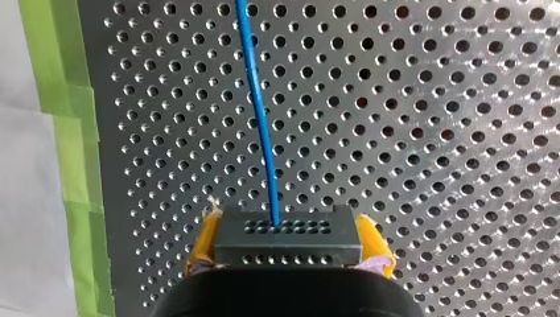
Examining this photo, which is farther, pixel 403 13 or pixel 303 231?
pixel 403 13

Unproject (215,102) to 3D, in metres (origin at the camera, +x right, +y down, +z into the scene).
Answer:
(-0.050, -0.051, 0.304)

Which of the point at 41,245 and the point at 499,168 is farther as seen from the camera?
the point at 41,245

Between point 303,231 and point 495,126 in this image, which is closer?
point 303,231

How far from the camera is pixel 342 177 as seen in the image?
0.306 meters

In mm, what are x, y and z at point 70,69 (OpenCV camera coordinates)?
(-168, -80, 318)

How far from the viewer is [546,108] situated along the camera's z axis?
10.38 inches

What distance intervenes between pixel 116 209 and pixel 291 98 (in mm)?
190

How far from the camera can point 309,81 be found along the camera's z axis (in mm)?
285

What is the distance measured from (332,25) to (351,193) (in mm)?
124

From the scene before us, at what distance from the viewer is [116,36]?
0.301 meters

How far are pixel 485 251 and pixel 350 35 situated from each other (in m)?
0.192

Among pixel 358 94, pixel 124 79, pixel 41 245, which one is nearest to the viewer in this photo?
pixel 358 94

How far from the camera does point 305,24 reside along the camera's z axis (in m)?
0.272

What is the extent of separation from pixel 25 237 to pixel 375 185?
1.130 ft

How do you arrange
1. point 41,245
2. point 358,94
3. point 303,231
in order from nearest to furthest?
point 303,231
point 358,94
point 41,245

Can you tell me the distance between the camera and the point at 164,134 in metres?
0.322

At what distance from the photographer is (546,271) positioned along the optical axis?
0.993 feet

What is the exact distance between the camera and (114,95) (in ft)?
1.045

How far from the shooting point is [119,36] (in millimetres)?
301

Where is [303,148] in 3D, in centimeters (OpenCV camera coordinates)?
(1.7, -1.6, 30.8)

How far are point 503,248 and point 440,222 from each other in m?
0.051

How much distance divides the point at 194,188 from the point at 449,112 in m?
0.206
